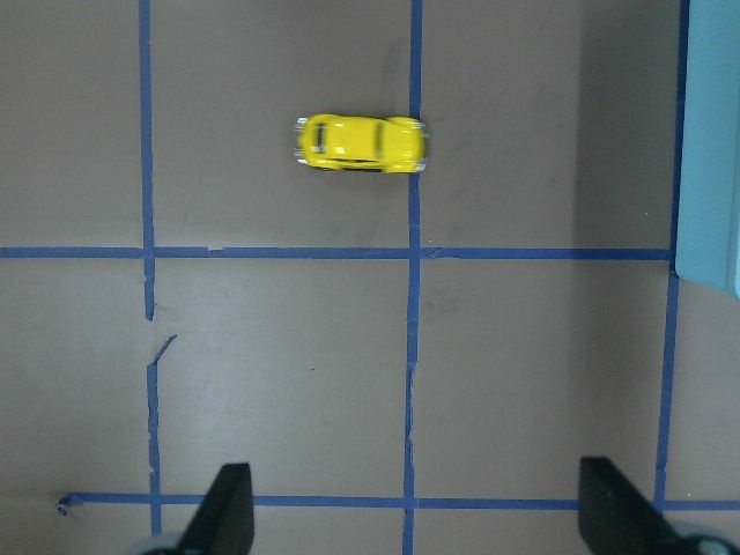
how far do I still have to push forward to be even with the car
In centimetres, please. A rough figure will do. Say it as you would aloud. Thirty-two centimetres.
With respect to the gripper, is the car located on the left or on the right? Left.
